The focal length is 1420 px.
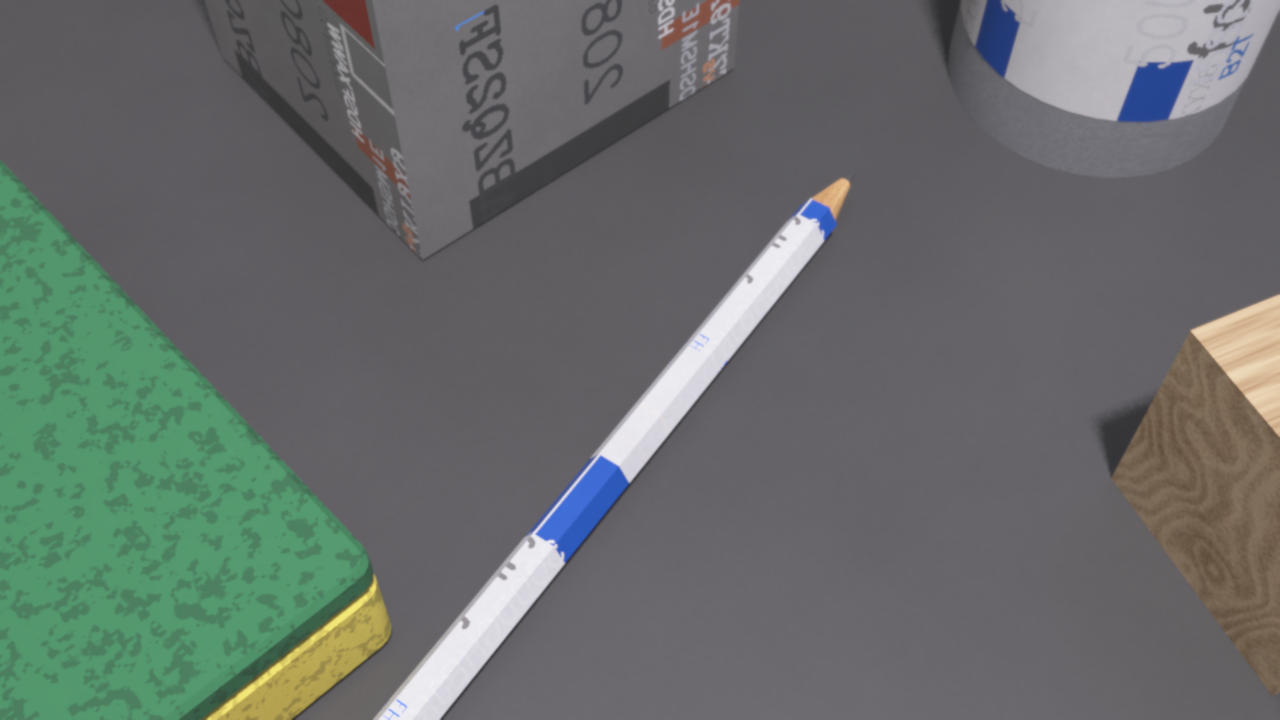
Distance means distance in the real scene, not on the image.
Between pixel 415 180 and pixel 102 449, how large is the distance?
69 mm

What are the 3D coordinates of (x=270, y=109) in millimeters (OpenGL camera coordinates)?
(-73, 50, -281)

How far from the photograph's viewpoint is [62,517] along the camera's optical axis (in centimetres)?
20.0

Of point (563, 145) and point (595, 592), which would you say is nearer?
point (595, 592)

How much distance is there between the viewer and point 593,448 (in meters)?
0.24

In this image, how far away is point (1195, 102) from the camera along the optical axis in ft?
0.84

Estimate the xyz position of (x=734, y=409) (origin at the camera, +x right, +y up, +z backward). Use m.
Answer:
(0.016, -0.008, -0.241)

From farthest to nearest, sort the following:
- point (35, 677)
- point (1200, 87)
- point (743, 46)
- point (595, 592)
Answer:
point (743, 46) → point (1200, 87) → point (595, 592) → point (35, 677)

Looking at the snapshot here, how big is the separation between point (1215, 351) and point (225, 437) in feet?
0.46

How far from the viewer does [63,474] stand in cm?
20.4

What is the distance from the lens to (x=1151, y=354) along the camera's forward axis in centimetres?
24.7

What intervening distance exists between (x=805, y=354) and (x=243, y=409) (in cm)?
9.6

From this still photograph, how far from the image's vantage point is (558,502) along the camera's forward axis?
0.22 m

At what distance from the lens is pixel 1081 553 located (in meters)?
0.23

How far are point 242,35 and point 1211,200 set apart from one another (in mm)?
186

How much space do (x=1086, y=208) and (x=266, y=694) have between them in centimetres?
17.0

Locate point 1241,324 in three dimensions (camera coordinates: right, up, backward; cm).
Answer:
(8.5, 0.5, -20.0)

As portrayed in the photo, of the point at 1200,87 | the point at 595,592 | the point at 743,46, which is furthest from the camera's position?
the point at 743,46

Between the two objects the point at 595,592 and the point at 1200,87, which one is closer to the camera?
the point at 595,592

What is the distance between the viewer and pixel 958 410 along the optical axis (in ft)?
0.79

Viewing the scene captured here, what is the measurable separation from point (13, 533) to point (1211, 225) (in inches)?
8.28

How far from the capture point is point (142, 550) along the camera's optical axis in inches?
7.75

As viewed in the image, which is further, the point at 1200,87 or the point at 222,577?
the point at 1200,87
